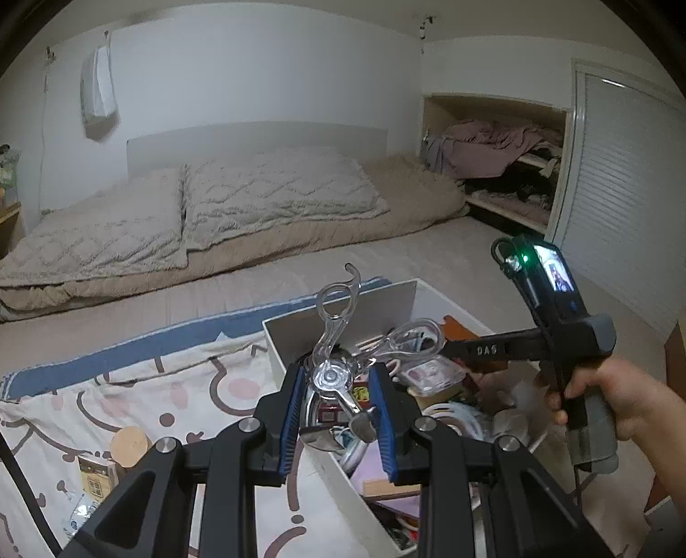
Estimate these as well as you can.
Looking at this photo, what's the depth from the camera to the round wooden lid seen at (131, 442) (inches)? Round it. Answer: Looks like 9 inches.
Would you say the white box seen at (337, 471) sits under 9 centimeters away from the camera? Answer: No
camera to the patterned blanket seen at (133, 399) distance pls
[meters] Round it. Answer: Somewhere near 0.30 meters.
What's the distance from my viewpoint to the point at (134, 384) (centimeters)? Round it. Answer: The camera is 32 centimeters from the point at (134, 384).
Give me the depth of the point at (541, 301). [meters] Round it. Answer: It's about 0.17 meters away.
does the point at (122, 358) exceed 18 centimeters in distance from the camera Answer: Yes
